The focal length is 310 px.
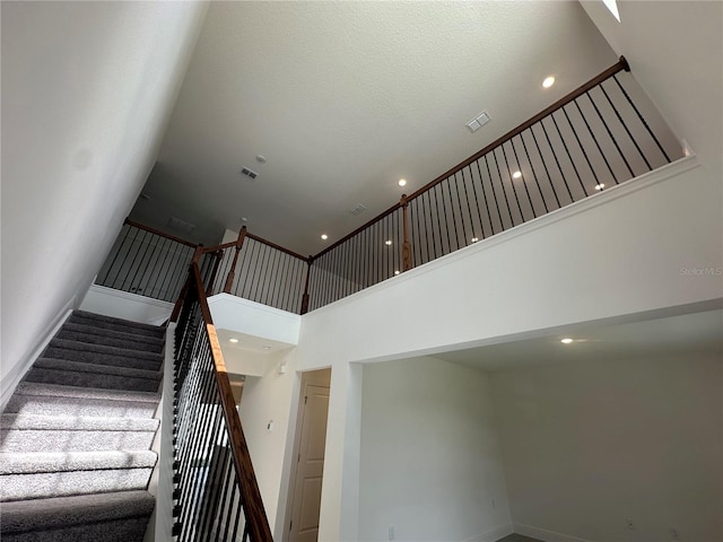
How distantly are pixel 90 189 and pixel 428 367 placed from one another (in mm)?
4682

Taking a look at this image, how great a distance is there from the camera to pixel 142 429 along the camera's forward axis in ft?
6.82

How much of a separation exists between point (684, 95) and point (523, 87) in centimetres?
237

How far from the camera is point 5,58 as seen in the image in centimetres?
48

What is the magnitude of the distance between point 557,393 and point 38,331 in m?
6.84

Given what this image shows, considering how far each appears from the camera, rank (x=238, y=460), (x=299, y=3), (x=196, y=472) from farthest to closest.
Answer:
(x=299, y=3) > (x=196, y=472) > (x=238, y=460)

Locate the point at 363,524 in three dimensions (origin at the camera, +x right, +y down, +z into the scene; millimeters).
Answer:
(19, 2874, 3477)

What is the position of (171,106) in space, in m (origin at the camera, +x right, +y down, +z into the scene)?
(-2.05, -1.77, 3.31)

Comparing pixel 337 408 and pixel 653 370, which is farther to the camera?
pixel 653 370

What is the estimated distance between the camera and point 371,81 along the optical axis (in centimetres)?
330

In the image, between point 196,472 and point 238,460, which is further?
point 196,472

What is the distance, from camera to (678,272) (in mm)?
1614

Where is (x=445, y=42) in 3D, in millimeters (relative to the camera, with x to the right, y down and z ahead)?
(804, -2186, 2932)

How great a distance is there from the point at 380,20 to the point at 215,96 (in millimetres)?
1996

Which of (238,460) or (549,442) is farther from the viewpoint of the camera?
(549,442)

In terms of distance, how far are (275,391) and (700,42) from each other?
15.9 ft

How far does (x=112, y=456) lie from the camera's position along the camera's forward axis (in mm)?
1802

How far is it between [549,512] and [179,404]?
599cm

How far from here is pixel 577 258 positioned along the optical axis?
2010 mm

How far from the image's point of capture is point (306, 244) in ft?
21.7

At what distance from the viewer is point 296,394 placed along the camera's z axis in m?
4.08

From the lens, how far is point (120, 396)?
2.27m

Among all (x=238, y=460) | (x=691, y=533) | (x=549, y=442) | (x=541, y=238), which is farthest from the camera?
(x=549, y=442)
